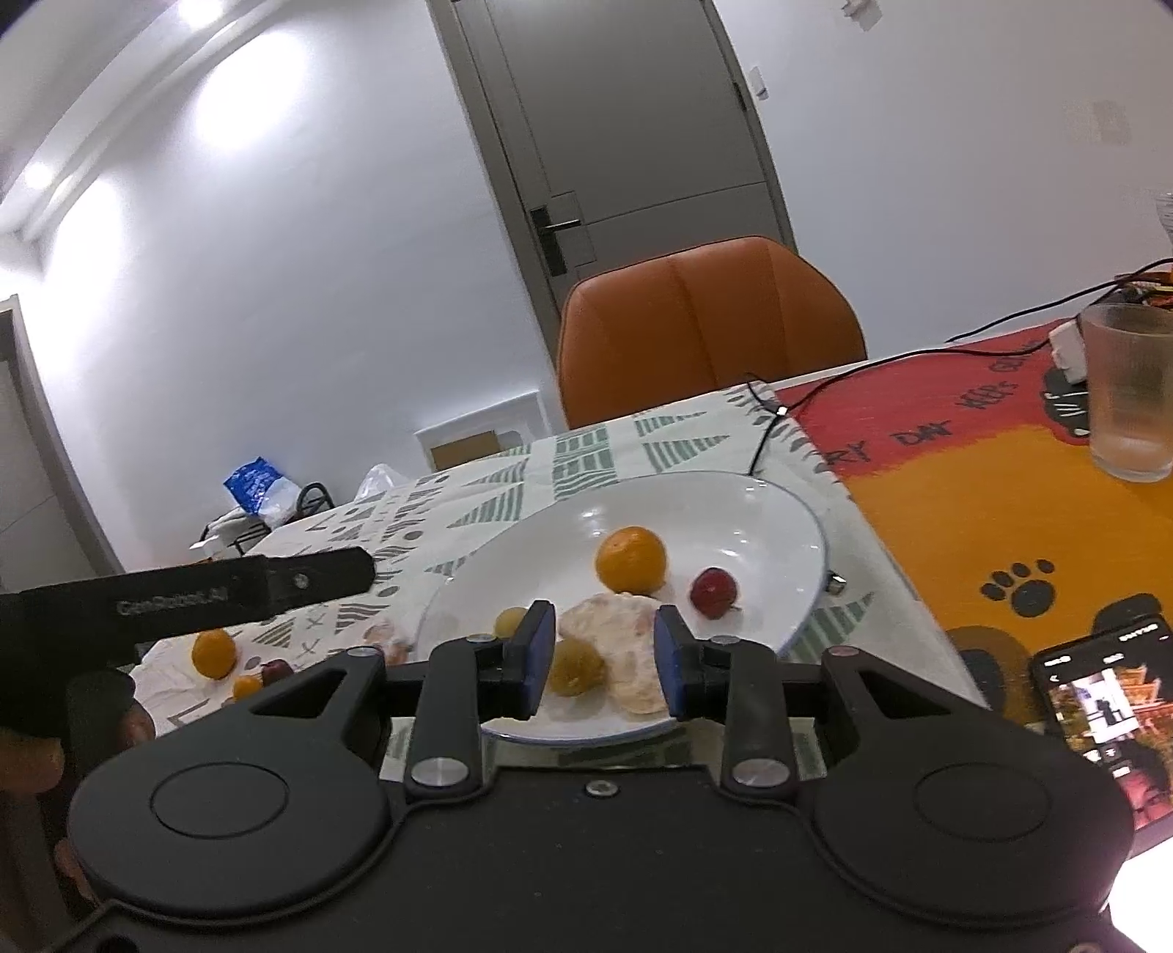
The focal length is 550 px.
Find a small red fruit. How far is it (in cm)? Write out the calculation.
Location: (715, 590)
Opposite edges: (696, 609), (731, 574)
Size in the image = √((731 - 696)² + (609 - 574)²) = 49 px
True size ≈ 2.4 cm
Depth = focal length · true size / size in the image = 550 · 2.4 / 49 = 26.9 cm
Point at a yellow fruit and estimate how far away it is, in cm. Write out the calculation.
Location: (633, 557)
Opposite edges: (594, 560), (666, 560)
Size in the image = 666 - 594 = 72 px
True size ≈ 3.9 cm
Depth = focal length · true size / size in the image = 550 · 3.9 / 72 = 29.8 cm
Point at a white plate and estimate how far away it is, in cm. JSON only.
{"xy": [747, 527], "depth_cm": 28.9}
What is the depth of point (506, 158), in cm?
151.7
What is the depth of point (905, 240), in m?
0.959
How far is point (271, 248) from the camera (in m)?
1.600
